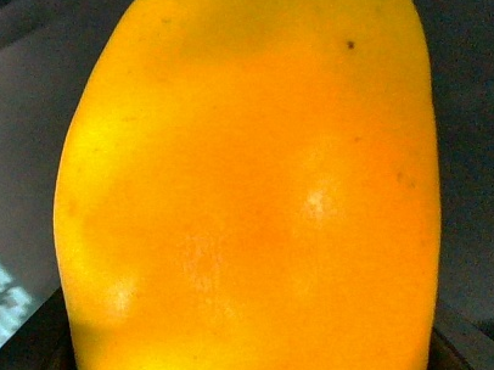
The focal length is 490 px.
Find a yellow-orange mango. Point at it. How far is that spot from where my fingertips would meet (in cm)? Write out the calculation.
Where the fingertips would meet: pixel (225, 275), depth ~ 10.0 cm
Yellow-orange mango: pixel (253, 211), depth ~ 6.2 cm
Forward = object depth - fingertip depth = 6.2 - 10.0 = -3.8 cm
Right of the fingertips ~ 0.1 cm
Down from the fingertips ~ -1.7 cm
Straight-line distance = sqrt(forward**2 + right**2 + down**2) = sqrt((-3.8)**2 + 0.1**2 + (-1.7)**2) = 4.2 cm
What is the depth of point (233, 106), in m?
0.06
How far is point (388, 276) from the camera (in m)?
0.06
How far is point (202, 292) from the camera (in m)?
0.06
